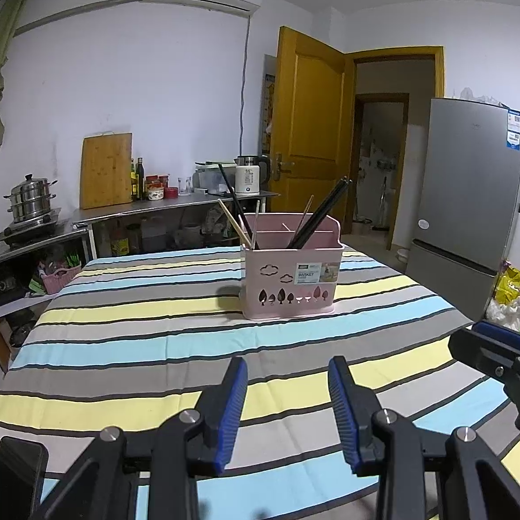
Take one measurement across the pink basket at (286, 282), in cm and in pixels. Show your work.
Real span ≈ 13.9 cm
Edge pixels: (245, 265), (338, 269)
Apparent span = √((338 - 245)² + (269 - 265)²) = 93 px
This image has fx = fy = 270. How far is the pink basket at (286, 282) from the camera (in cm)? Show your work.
Distance = focal length · real span / apparent span = 270 · 13.9 / 93 = 40.4 cm
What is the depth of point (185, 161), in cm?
156.7
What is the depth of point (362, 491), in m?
0.180
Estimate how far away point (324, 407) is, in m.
0.264
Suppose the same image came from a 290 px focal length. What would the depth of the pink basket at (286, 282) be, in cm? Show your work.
Distance = focal length · real span / apparent span = 290 · 13.9 / 93 = 43.3 cm
